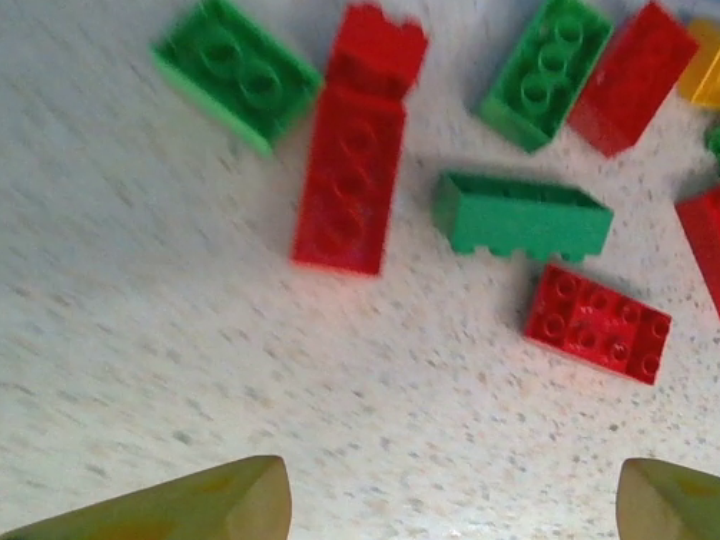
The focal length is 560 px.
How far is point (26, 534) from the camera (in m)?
0.065
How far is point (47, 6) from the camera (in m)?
0.190
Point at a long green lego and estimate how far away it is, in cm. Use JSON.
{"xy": [219, 58], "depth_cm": 18.9}
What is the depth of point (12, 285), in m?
0.182
